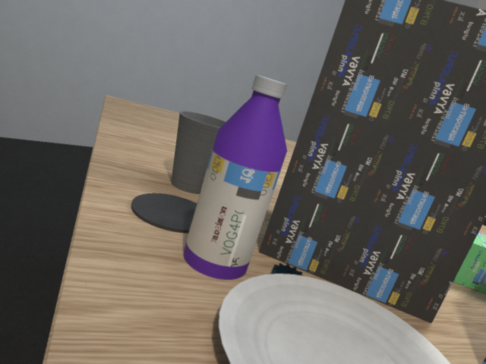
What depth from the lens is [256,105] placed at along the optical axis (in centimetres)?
34.3

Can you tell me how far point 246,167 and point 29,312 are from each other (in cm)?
102.6

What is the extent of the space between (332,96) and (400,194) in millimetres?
121

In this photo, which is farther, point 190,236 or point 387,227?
point 387,227

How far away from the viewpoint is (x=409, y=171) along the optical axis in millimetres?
387

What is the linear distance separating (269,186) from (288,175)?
0.072m

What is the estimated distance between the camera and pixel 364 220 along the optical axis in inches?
16.10

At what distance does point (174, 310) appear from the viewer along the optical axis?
308 mm

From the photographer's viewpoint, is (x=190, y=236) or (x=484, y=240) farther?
(x=484, y=240)

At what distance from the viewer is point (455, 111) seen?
1.198ft

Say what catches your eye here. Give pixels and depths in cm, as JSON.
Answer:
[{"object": "cup", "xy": [193, 149], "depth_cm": 54.3}, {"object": "bottle", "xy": [238, 185], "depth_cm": 34.3}]

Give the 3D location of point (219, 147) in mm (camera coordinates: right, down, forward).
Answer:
(-21, -31, 348)

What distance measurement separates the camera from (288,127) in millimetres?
3581

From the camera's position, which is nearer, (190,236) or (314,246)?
(190,236)

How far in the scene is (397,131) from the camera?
38.3 cm

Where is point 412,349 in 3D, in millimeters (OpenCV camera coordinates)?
(145, 143, 332)

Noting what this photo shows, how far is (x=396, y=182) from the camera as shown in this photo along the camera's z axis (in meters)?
0.392

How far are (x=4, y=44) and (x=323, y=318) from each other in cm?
241.7
